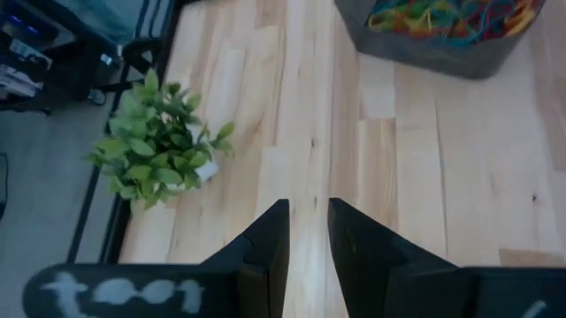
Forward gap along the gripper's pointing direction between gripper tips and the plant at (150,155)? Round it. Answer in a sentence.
The approach-axis offset between the TCP and the plant at (150,155) is 7 inches.
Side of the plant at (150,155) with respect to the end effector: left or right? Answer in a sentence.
In the photo, the plant at (150,155) is found to the left of the gripper.
